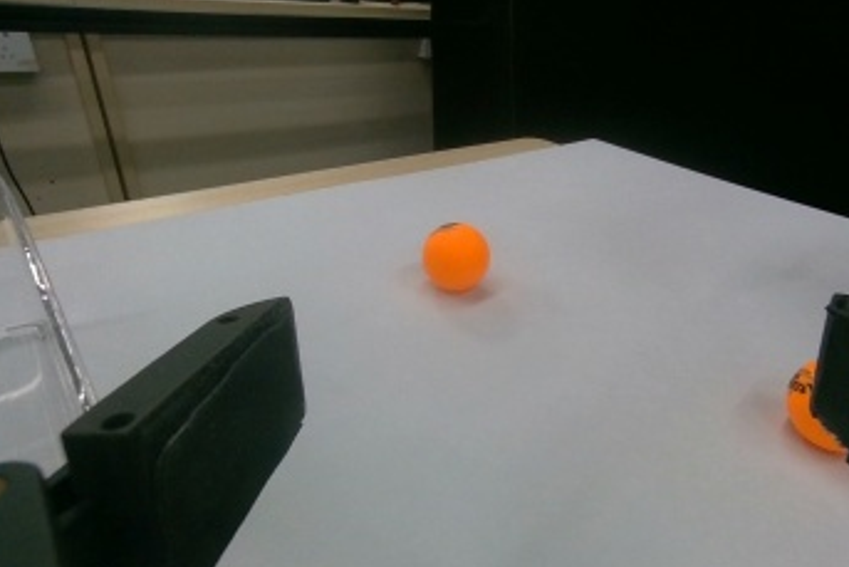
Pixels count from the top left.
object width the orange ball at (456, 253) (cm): 4
